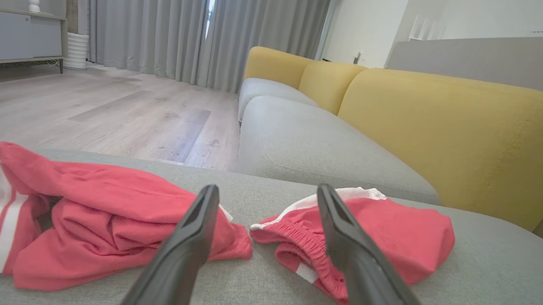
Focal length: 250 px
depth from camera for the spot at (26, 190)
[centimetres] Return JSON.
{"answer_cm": 20.2}
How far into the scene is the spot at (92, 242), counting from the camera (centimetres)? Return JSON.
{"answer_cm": 18.2}
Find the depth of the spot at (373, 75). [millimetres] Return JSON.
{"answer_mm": 1436}
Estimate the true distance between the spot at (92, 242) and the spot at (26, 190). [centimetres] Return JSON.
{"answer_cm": 8.4}
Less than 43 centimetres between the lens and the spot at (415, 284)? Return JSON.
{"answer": true}
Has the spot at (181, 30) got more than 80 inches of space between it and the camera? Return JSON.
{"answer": true}
